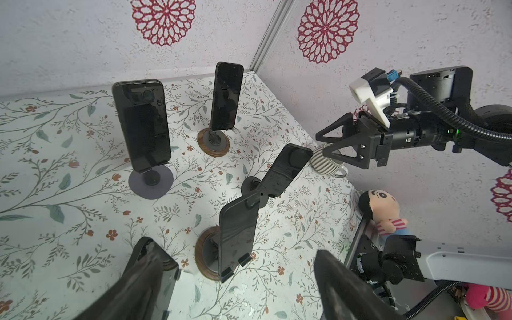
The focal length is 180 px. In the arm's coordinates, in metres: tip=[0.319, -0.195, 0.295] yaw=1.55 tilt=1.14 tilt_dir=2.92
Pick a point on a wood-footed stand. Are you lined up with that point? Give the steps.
Wood-footed stand: pixel (207, 258)
Going straight down, the gripper lands at: (173, 288)
Offset right in the image ≈ 0.053 m
Offset up in the image ≈ 0.045 m
Image right, in the arm's axes = (cos(yaw), sin(yaw)) = (cos(1.55), sin(1.55)) = (0.021, 1.000)
Image up, in the arm's axes = (-sin(yaw), cos(yaw)) = (-1.000, 0.021)
Move = offset right * image right + offset up * image up = 0.053 * (0.021, 1.000) + 0.045 * (-1.000, 0.021) = (-0.044, 0.054) m
Goal = tip + move = (0.319, -0.195) + (-0.044, 0.054) = (0.275, -0.141) m
Length of the move = sqrt((-0.044)^2 + 0.054^2) = 0.070 m
Lined up (within 0.02 m)? 0.070 >= 0.02, so no
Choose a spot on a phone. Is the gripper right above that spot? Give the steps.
Phone: pixel (139, 99)
Going straight down, the gripper lands at: (173, 288)
Offset right in the image ≈ -0.115 m
Offset up in the image ≈ 0.225 m
Image right, in the arm's axes = (cos(yaw), sin(yaw)) = (cos(1.55), sin(1.55)) = (0.021, 1.000)
Image up, in the arm's axes = (-sin(yaw), cos(yaw)) = (-1.000, 0.021)
Move = offset right * image right + offset up * image up = -0.115 * (0.021, 1.000) + 0.225 * (-1.000, 0.021) = (-0.227, -0.110) m
Goal = tip + move = (0.319, -0.195) + (-0.227, -0.110) = (0.092, -0.305) m
Length of the move = sqrt((-0.227)^2 + (-0.110)^2) = 0.252 m
Lined up (within 0.02 m)? 0.252 >= 0.02, so no
